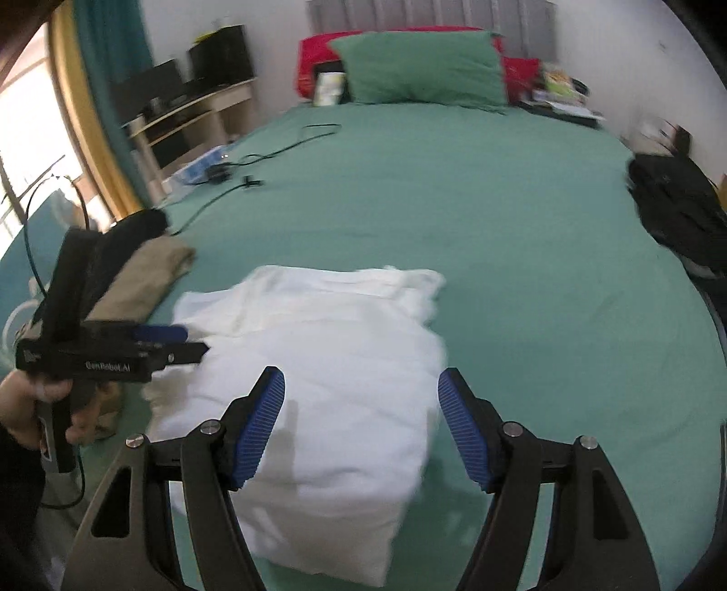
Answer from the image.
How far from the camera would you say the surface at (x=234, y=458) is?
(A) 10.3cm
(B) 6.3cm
B
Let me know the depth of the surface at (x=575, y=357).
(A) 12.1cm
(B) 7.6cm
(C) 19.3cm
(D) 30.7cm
C
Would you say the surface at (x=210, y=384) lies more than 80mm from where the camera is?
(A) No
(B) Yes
B
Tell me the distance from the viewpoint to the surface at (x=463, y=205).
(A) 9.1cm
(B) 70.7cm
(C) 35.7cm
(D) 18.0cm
C
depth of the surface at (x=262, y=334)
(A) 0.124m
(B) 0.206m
B
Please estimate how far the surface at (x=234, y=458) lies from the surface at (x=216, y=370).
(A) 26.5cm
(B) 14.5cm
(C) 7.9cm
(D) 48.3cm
B
